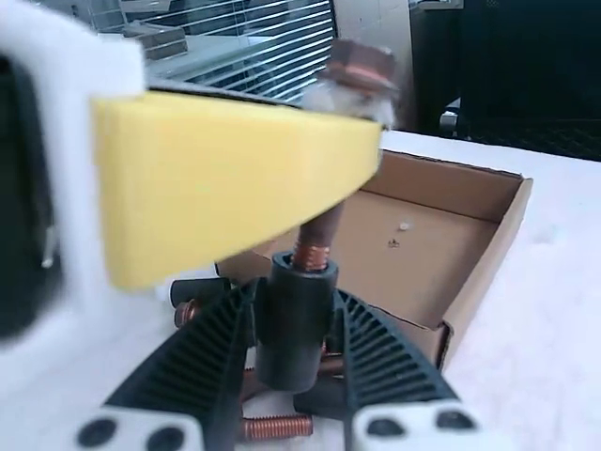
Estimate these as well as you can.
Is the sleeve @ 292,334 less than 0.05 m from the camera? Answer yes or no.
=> No
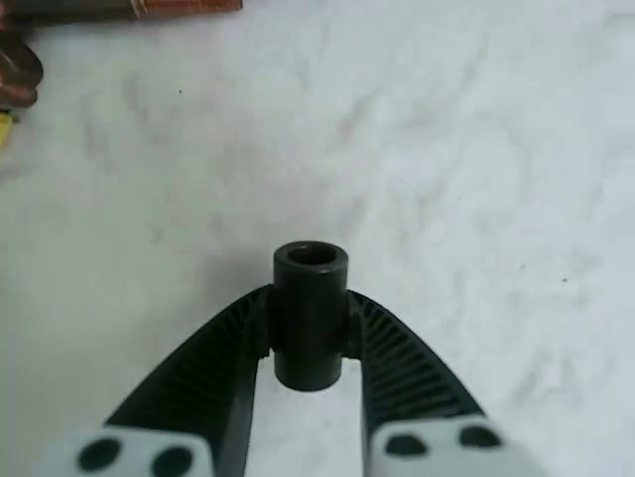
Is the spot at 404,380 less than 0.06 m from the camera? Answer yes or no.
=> No
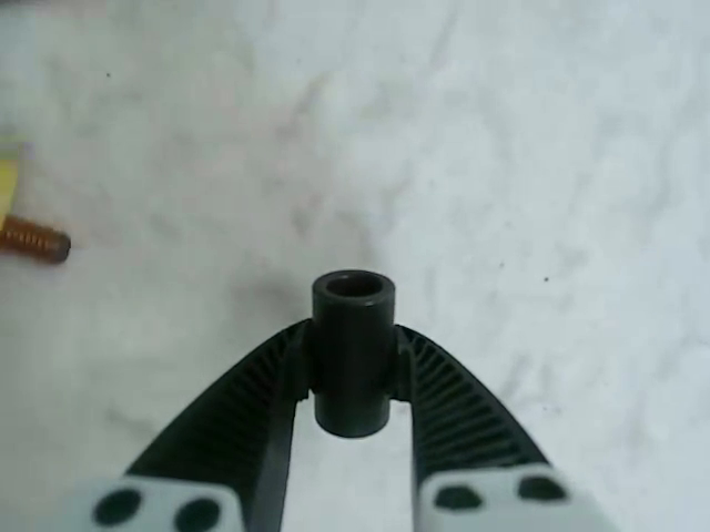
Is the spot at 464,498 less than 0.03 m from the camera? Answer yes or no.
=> No
